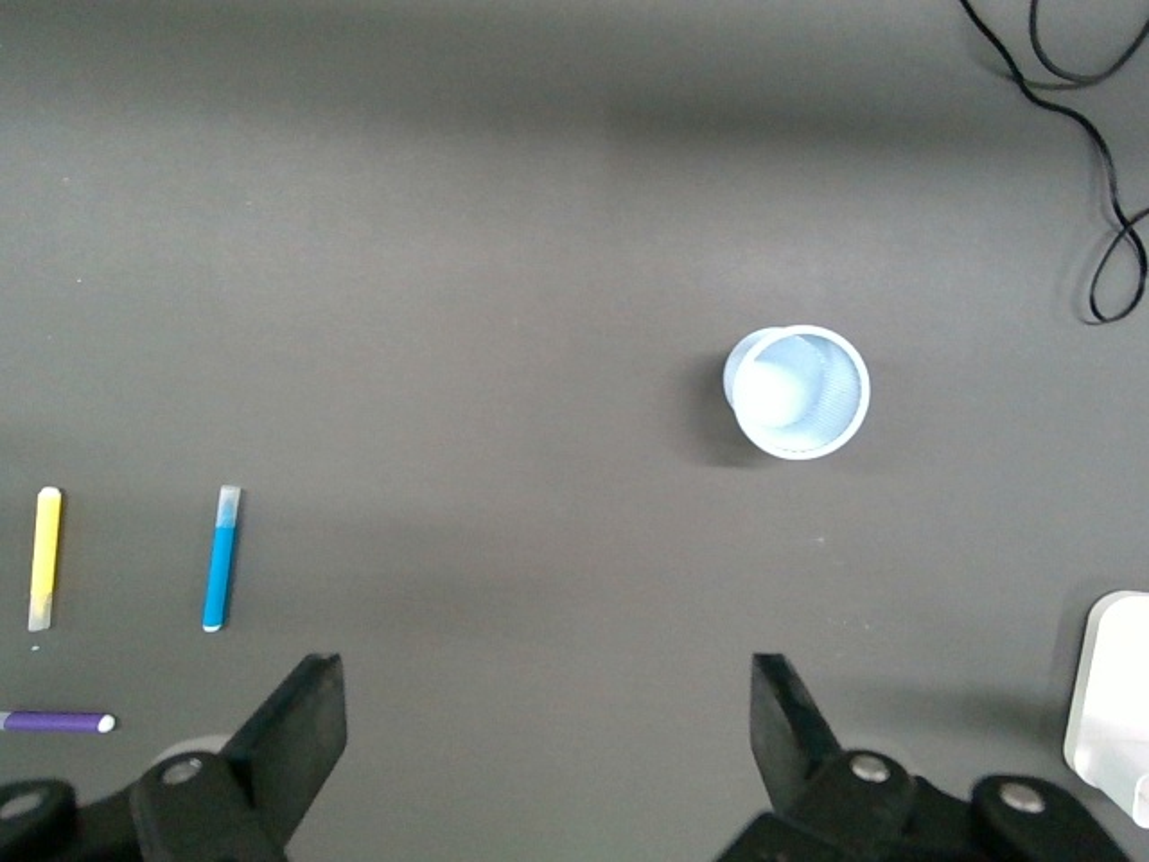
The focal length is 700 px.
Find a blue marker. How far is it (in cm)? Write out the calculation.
Location: (228, 494)
Edge pixels: (212, 632), (229, 485)
Size in the image = √((229 − 212)² + (632 − 485)²) = 148 px
True size ≈ 13.3 cm
Distance = focal length × true size ÷ size in the image = 700 × 13.3 ÷ 148 = 62.9 cm
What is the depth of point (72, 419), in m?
0.61
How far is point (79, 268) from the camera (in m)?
0.59
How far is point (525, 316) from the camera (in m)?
0.57
